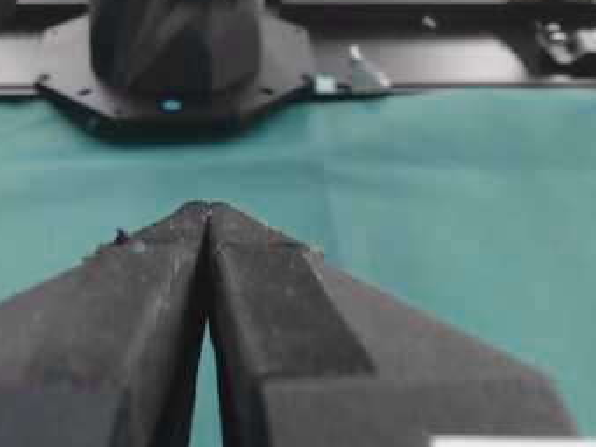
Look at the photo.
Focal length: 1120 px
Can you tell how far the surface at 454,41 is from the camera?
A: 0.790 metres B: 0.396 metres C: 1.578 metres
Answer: A
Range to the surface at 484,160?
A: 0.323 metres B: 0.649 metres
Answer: B
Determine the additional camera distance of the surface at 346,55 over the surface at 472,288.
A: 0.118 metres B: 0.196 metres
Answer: B
